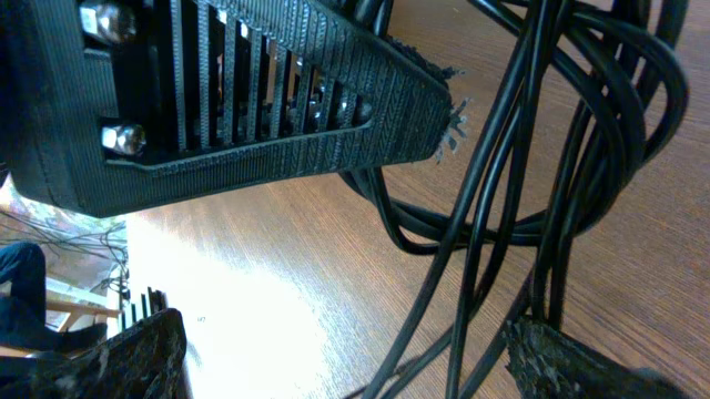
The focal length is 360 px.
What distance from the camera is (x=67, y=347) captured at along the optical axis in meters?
1.450

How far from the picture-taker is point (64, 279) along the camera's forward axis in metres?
2.128

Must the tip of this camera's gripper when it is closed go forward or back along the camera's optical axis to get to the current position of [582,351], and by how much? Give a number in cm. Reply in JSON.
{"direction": "back", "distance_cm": 2.5}

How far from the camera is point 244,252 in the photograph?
463mm

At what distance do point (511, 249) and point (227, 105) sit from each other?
266mm

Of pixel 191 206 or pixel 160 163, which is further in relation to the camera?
pixel 191 206

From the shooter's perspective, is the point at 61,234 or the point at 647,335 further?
the point at 61,234

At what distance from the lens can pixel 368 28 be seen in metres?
0.071

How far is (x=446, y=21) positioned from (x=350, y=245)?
350mm

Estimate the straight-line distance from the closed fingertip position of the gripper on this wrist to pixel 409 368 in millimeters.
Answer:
202

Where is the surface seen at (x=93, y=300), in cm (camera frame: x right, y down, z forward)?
(-153.2, 60.7, 211.7)

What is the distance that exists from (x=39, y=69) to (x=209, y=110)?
0.027 metres

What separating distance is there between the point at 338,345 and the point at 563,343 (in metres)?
0.272

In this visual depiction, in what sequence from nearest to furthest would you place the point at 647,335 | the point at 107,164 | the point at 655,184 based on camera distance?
the point at 107,164 → the point at 647,335 → the point at 655,184

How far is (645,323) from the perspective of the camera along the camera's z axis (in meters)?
0.218

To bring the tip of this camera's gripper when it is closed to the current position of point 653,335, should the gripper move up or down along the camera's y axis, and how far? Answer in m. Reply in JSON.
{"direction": "down", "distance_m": 0.047}

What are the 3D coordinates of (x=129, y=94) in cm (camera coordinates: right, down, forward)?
(-4.2, -2.0, 6.8)

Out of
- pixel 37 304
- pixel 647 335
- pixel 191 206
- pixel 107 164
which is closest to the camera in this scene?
pixel 107 164

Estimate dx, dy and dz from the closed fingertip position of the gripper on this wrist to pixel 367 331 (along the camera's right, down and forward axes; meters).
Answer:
(0.014, 0.081, 0.218)

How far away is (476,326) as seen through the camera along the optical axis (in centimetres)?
26.8

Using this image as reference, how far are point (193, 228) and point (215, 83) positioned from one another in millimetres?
540

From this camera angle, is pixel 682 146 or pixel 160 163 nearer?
pixel 160 163

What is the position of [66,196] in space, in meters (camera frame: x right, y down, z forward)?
(-0.058, 0.000, 0.073)

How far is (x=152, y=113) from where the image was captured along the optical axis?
0.243ft

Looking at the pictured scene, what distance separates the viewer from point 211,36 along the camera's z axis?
0.068 metres

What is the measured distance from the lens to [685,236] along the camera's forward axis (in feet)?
0.758

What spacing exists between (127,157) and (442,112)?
2.55 inches
